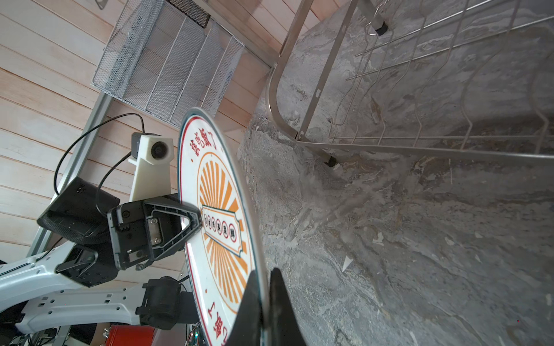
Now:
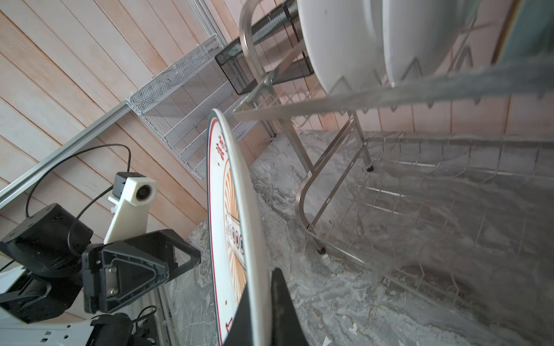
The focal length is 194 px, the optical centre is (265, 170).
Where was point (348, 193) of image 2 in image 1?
[359, 79]
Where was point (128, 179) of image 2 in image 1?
moved
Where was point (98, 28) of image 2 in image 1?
[45, 25]
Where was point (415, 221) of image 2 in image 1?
[461, 60]
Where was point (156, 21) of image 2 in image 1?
out of view
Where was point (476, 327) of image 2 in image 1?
out of view
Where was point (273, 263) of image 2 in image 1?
[285, 196]
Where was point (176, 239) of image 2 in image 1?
moved
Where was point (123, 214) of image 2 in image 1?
moved
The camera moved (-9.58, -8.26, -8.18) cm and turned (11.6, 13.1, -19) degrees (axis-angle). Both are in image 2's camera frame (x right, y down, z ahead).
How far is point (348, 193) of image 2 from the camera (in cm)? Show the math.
In image 1: (359, 79)
Lens distortion: small, but non-square pixels can throw off triangulation
Depth: about 46.9 cm
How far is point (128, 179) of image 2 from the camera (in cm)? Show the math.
In image 1: it moved, so can't triangulate
Depth: about 24.3 cm
